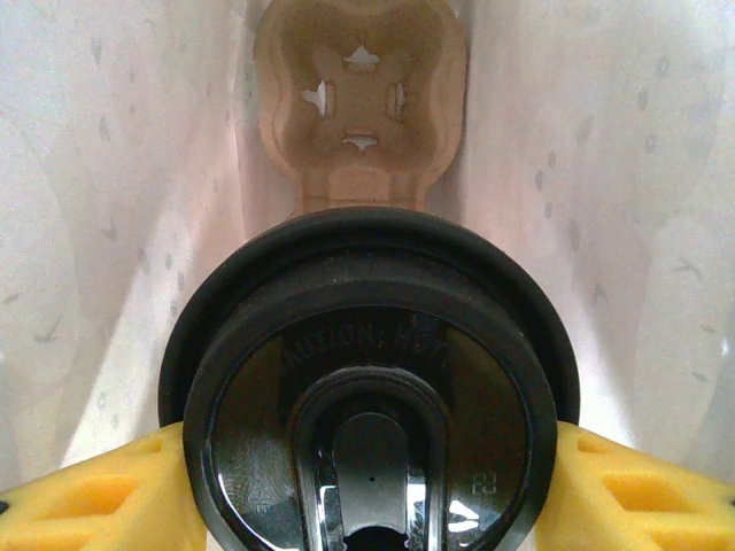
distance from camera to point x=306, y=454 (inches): 3.0
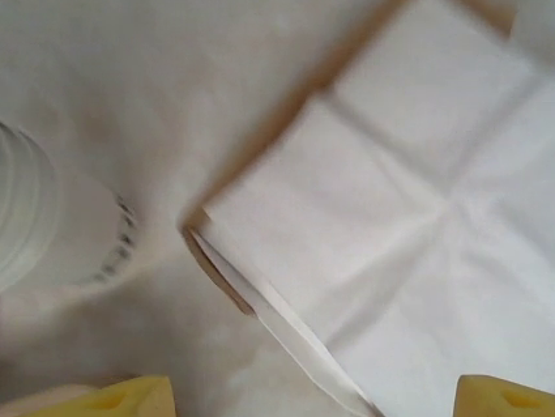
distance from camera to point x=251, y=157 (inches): 12.1
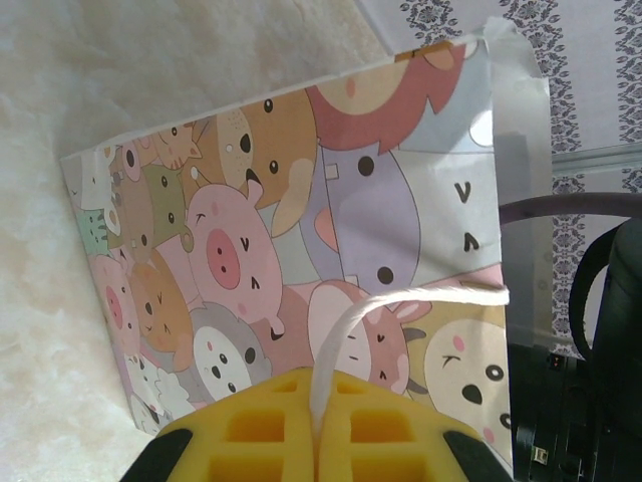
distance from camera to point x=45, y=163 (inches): 10.3
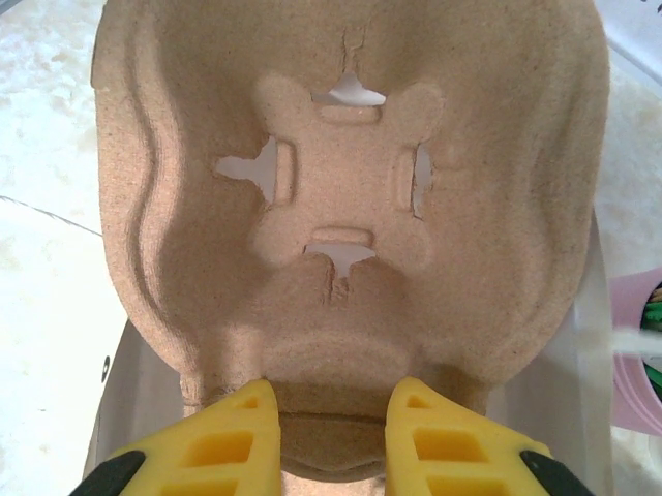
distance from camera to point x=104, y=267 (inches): 13.7
